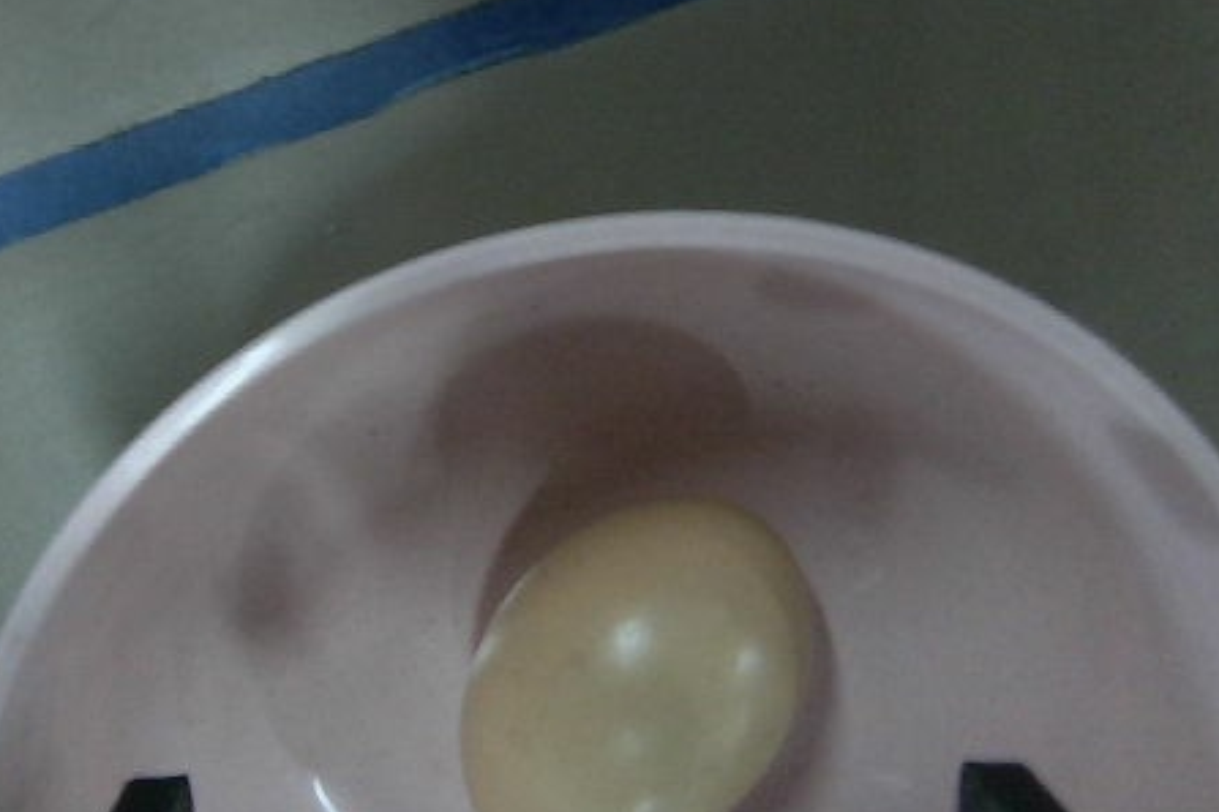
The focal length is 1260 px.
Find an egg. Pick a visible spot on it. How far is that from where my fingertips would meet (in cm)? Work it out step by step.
Where the fingertips would meet: pixel (566, 806), depth ≈ 16.0 cm
Egg: pixel (634, 696), depth ≈ 17.0 cm
Ahead = object depth - fingertip depth = 17.0 - 16.0 = 1.0 cm
Right of the fingertips ≈ 1.0 cm
Down from the fingertips ≈ -1.1 cm
Total distance = sqrt(ahead^2 + right^2 + down^2) = sqrt(1.0^2 + 1.0^2 + (-1.1)^2) = 1.8 cm
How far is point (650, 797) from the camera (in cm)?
17.2
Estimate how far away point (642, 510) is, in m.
0.18
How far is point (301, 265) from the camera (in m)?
0.19
